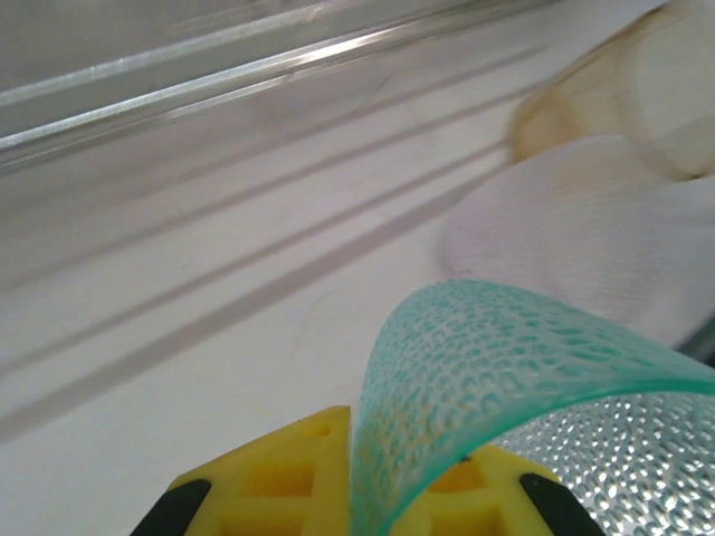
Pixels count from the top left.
measured distance the spot at [107, 439] to the dimpled translucent teal tumbler at [492, 370] ... 0.167 meters
closer one (the dimpled translucent teal tumbler at [492, 370], the spot at [140, 329]) ... the dimpled translucent teal tumbler at [492, 370]
the spot at [663, 509] z-depth ... 0.094 meters
greater camera distance (the spot at [428, 206], the spot at [183, 286]) ... the spot at [428, 206]
